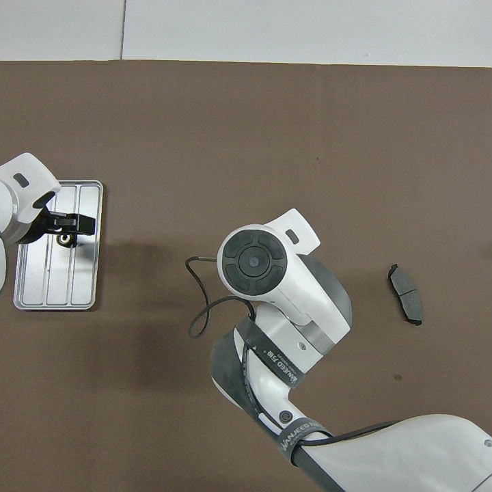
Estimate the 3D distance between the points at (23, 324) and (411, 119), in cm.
82.2
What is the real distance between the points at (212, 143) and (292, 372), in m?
0.533
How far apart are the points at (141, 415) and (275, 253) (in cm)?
52.2
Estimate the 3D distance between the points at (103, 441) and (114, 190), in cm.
45.2
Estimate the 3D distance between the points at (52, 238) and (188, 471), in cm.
48.9
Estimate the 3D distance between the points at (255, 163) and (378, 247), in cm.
28.4
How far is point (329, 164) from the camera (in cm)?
89.9
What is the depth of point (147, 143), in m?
0.900
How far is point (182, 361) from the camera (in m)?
0.853
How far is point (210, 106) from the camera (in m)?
0.921
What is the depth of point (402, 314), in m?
0.861
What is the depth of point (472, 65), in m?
0.935
